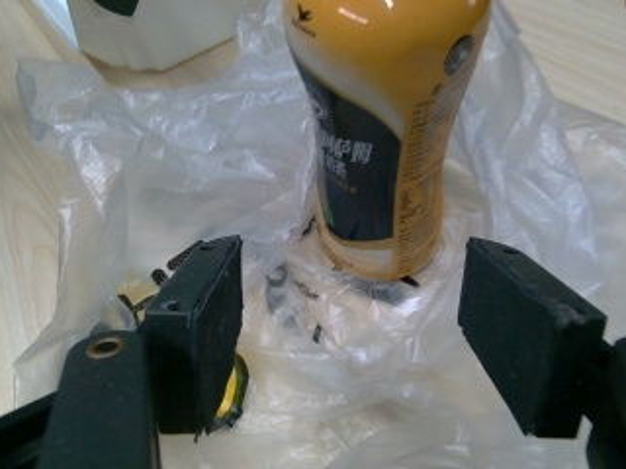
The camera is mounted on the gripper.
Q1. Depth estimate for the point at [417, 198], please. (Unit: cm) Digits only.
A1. 16.5

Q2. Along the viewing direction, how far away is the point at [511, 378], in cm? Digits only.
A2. 8.0

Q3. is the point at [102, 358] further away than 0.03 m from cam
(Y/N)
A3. Y.

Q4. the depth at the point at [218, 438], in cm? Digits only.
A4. 16.5

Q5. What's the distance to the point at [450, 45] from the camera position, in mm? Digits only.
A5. 112

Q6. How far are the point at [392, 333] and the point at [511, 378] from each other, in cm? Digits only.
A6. 10.6

